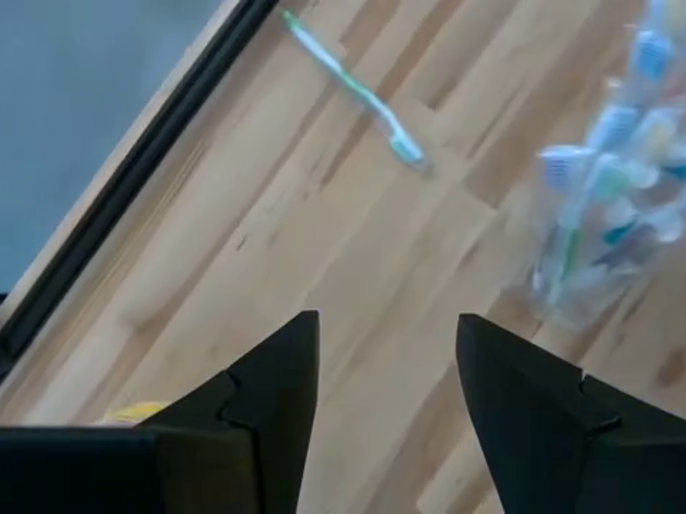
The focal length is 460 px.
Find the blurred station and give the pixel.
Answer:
(623,200)

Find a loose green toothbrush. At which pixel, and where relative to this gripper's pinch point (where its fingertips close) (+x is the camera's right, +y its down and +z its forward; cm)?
(359, 87), offset (0.4, -17.1, 30.3)

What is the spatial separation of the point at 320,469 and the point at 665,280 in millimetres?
339

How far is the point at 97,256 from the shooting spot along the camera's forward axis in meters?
0.427

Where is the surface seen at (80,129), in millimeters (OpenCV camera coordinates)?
(-805, -393, 1422)

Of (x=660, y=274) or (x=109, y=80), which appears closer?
(x=660, y=274)

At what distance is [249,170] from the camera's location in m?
0.425

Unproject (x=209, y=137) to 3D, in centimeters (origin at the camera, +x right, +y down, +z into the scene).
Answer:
(-12.3, -11.0, 42.9)

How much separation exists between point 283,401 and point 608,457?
44 millimetres

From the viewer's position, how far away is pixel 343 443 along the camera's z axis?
0.399 m

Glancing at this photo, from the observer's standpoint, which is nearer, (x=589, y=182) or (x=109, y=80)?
(x=589, y=182)

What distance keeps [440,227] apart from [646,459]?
1.209 feet

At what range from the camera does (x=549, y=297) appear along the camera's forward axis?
35.6 cm

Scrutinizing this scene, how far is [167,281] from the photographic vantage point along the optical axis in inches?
16.57

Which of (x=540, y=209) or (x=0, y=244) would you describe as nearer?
(x=540, y=209)

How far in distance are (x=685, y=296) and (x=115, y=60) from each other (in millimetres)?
1580

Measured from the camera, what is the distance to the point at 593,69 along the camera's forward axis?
1.353ft

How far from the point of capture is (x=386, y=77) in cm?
42.4

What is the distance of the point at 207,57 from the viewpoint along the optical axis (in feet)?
1.368
